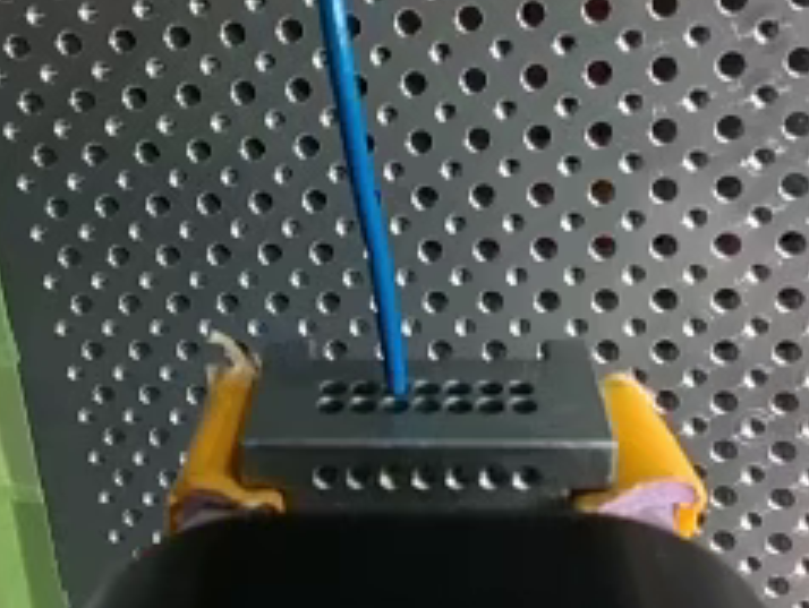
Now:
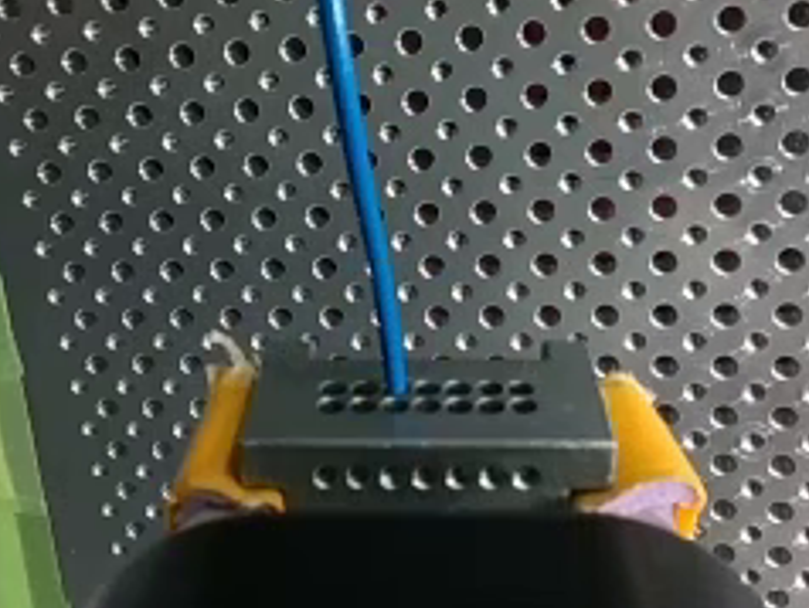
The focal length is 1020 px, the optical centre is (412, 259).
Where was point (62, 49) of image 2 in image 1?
[57, 30]
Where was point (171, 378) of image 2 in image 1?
[168, 364]
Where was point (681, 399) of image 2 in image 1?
[681, 385]
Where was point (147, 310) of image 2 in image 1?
[144, 296]
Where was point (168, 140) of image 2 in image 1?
[163, 123]
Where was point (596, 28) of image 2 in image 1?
[596, 8]
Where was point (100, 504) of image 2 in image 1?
[97, 491]
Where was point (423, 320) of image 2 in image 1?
[421, 306]
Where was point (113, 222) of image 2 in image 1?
[109, 206]
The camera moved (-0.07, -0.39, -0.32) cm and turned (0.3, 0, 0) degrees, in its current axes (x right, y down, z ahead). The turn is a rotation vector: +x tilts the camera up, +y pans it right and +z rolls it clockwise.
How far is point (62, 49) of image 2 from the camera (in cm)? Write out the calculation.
Match in image 1: (57, 30)
Lens distortion: small
With the camera's turn undone = (57, 30) rotated by (-0.3, 0, 0) degrees = (57, 36)
Disparity in y = 36 - 49 = -13 px
Pixels from centre = 36 - 259 = -223 px
Depth = (focal length * move down - pixels from centre * move ahead) / disparity = (1020 * (-0.39) - (-223) * (-0.32)) / (-13) = (-397.8 - 71.36) / (-13) = -469.16 / (-13) = 36.1 cm
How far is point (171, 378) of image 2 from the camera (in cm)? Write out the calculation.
Match in image 1: (168, 364)
Lens distortion: small
With the camera's turn undone = (168, 364) rotated by (-0.3, 0, 0) degrees = (168, 369)
Disparity in y = 369 - 378 = -9 px, too small to triangulate
Estimated depth ~ 40.6 cm
